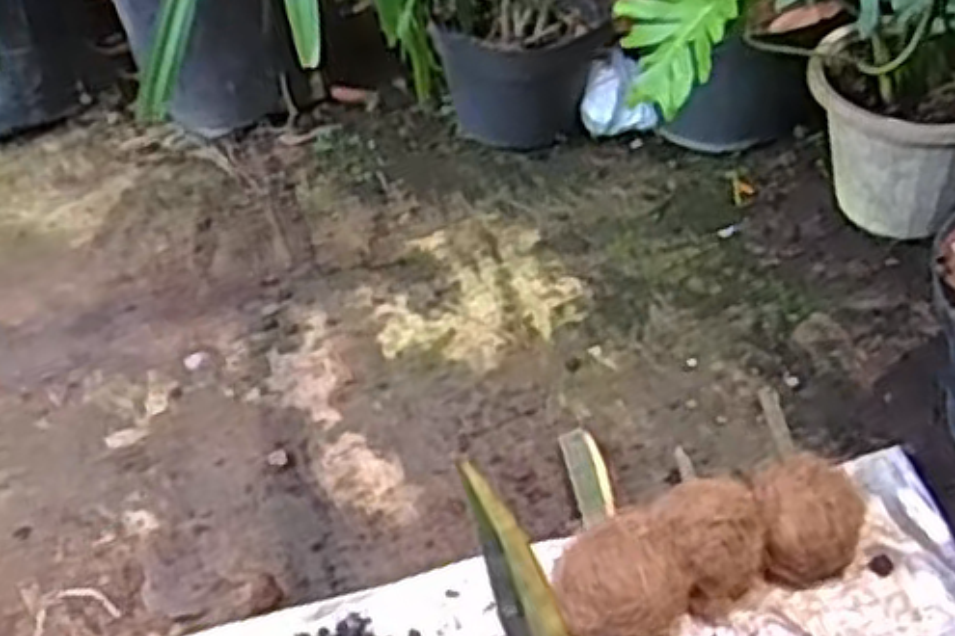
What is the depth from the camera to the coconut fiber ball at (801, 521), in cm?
106.7
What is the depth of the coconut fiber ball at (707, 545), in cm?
104.0
